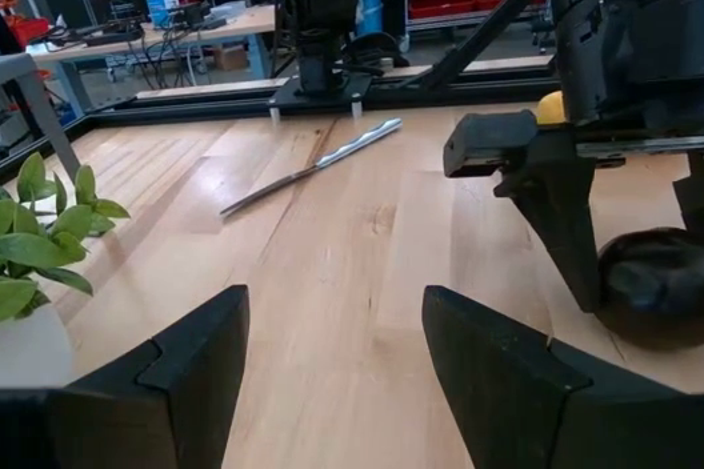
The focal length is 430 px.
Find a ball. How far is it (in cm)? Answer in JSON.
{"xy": [663, 283], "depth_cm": 19.0}
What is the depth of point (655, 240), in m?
0.20
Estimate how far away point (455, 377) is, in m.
0.09
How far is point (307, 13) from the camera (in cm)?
48.2
